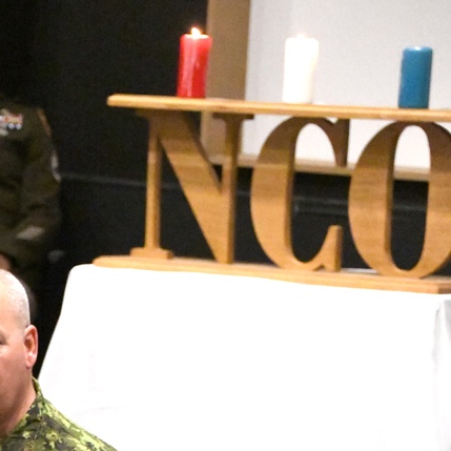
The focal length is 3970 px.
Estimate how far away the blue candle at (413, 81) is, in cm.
771.9
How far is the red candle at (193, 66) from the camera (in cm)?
803.9
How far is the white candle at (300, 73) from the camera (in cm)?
784.8
